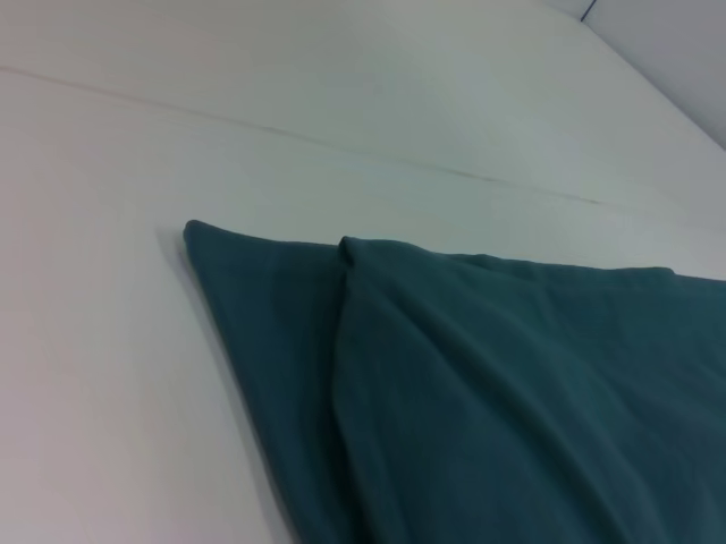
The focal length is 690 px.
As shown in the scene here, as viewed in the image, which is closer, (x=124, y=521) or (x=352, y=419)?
(x=124, y=521)

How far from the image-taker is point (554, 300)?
0.404m

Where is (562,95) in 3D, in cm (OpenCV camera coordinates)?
(22.6, -20.0, 76.2)

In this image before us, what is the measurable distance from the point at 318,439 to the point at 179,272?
0.291 feet

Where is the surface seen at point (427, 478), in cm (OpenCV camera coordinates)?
(2.6, 7.3, 25.2)

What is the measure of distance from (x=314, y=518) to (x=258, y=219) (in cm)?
15.3

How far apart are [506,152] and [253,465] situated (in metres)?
0.394

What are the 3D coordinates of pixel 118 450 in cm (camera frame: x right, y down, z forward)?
(-7.2, 5.2, 21.0)

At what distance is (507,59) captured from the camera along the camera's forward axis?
0.769 meters

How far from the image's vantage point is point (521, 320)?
1.217 feet

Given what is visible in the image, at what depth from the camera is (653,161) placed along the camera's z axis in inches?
29.15

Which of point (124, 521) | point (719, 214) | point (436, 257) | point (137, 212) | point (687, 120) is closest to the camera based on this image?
point (124, 521)

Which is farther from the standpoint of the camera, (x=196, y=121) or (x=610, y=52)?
(x=610, y=52)

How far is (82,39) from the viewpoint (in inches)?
14.89

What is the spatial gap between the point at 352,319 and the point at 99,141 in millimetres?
144

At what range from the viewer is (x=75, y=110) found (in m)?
0.326

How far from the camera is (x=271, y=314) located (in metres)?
0.280

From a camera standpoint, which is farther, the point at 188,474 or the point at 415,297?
the point at 415,297

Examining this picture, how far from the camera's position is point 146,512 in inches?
7.89

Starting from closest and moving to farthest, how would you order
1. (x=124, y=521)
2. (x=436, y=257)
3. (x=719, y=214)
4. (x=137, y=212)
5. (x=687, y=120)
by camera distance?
(x=124, y=521), (x=137, y=212), (x=436, y=257), (x=719, y=214), (x=687, y=120)

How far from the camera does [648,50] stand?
1079mm

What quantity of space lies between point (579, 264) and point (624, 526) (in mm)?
212

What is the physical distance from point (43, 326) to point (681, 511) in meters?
0.276
